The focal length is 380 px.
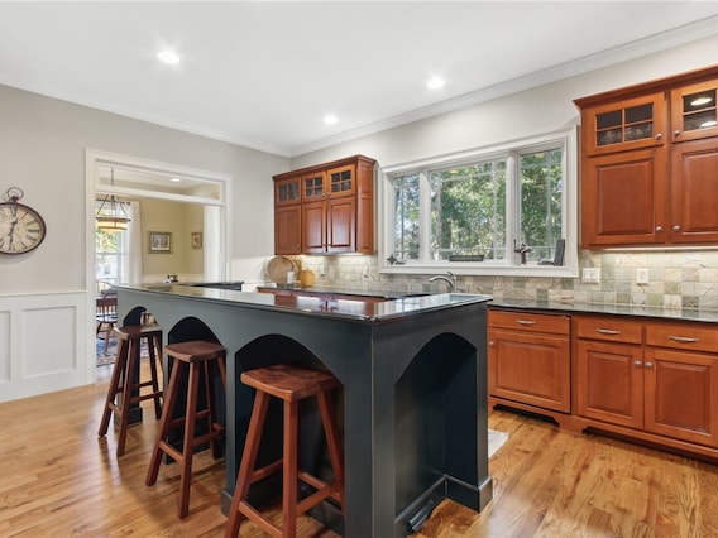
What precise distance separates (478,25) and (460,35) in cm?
15

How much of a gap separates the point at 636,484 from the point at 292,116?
14.6 feet

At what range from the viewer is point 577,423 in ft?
9.01

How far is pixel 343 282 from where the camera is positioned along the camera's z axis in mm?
5094

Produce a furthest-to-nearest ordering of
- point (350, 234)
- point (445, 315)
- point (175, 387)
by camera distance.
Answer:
point (350, 234)
point (175, 387)
point (445, 315)

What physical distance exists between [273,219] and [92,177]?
2.30 meters

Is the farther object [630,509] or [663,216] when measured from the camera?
[663,216]

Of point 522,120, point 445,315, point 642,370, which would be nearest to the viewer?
point 445,315

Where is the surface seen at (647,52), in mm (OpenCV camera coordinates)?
(2195, -1651, 2927)

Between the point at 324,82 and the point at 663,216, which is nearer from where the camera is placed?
the point at 663,216

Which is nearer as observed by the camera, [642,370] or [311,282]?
[642,370]

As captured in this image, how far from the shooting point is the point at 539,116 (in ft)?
11.2

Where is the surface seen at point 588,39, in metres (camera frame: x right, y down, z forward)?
(1.73, -1.73, 2.89)

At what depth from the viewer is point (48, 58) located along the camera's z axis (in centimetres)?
308

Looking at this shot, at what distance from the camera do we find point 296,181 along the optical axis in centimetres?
521

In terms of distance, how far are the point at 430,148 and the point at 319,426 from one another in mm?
3270

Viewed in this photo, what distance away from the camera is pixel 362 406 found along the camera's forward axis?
4.44ft

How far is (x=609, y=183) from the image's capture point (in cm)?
285

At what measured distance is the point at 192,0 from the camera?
2.42 m

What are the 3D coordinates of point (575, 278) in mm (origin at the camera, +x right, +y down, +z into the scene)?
(1820, 80, 3224)

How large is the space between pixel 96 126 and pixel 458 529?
4.71 meters

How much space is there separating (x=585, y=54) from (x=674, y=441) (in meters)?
2.90

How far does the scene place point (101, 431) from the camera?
8.70ft
